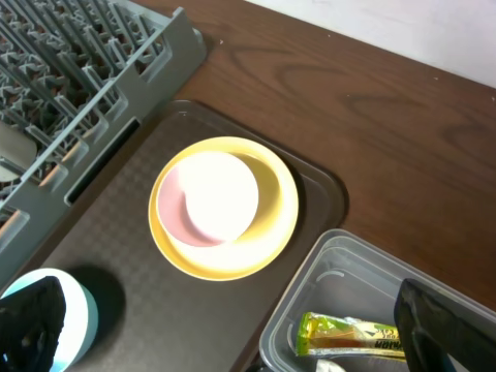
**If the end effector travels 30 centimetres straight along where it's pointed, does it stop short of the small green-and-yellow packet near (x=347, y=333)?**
no

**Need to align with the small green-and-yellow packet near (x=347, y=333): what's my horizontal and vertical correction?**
right by 12.3 centimetres, down by 20.7 centimetres

